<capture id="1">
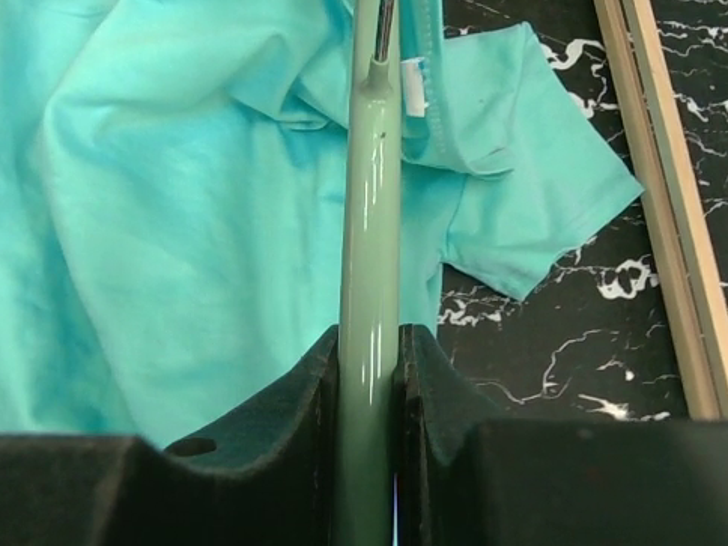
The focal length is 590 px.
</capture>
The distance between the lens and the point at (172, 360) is 27.2 cm.
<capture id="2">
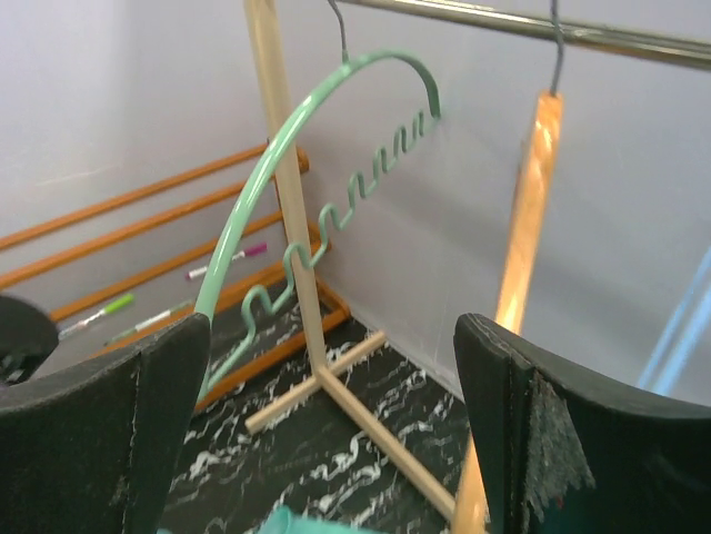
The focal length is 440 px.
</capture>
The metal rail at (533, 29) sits 28.9 cm from the camera.
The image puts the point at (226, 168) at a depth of 68.2 cm.
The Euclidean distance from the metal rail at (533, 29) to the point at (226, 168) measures 50.8 cm.
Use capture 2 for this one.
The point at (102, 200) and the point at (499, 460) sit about 69.3 cm from each other.
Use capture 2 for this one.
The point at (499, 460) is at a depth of 11.0 cm.
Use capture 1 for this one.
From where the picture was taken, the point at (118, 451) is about 3.4 cm away.
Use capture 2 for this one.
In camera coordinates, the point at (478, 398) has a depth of 12.5 cm.
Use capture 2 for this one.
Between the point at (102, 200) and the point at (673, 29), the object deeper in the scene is the point at (102, 200).
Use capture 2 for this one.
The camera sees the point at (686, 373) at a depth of 42.5 cm.
